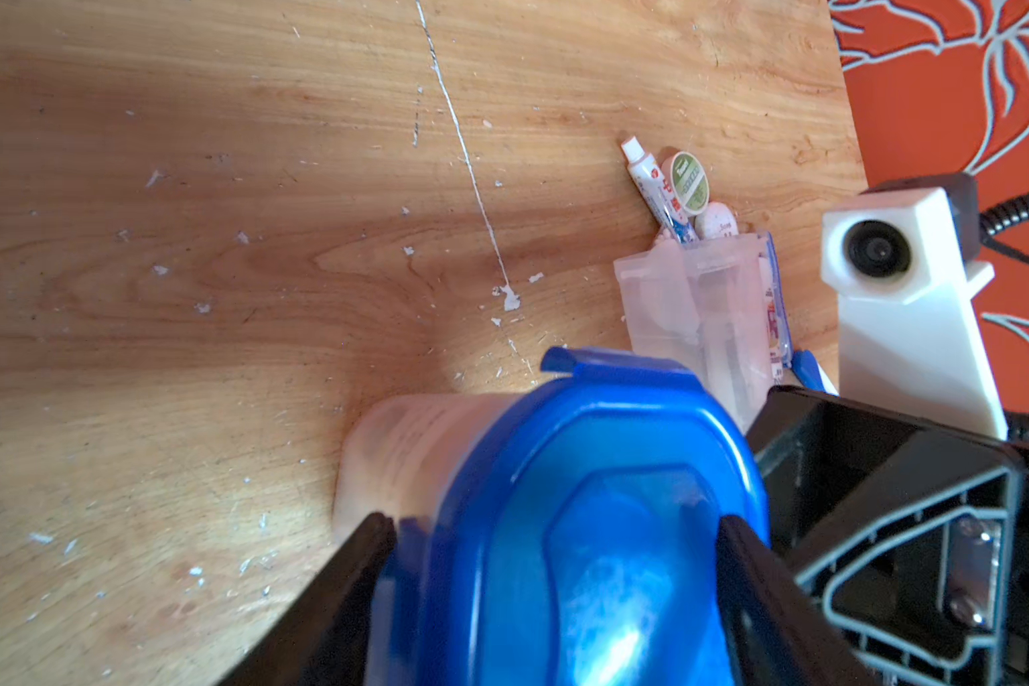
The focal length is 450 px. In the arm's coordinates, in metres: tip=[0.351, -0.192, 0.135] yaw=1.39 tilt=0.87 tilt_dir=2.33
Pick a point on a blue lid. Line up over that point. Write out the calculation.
Blue lid: at (553, 593)
Where the gripper would land: (562, 538)
Error right in the picture ≈ -0.013 m
Error up in the picture ≈ -0.002 m
Picture right, in the arm's axes = (cos(yaw), sin(yaw)) = (cos(1.39), sin(1.39)) = (0.180, 0.984)
Picture up, in the arm's axes = (-sin(yaw), cos(yaw)) = (-0.984, 0.180)
Move = error right * picture right + error up * picture up = -0.013 * (0.180, 0.984) + (-0.002) * (-0.984, 0.180) = (0.000, -0.013) m
New position = tip + move = (0.351, -0.192) + (0.000, -0.013) = (0.351, -0.205) m
Distance to move = sqrt(0.000^2 + (-0.013)^2) = 0.013 m
Lined up to begin with (within 0.02 m)? 0.013 < 0.02, so yes
